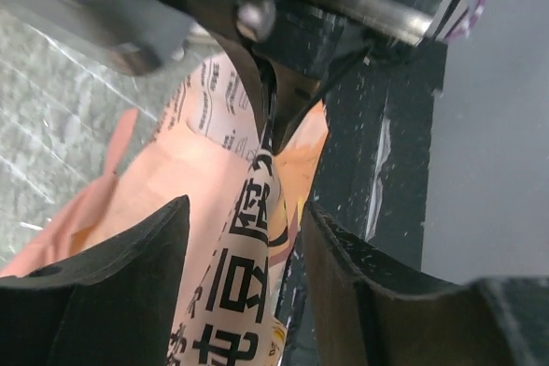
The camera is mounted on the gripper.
How far ahead of your fingertips is the bag at (247, 194), counting only the way the gripper faces? A rough figure will do. Tell me briefly. About 11 millimetres, forward only.
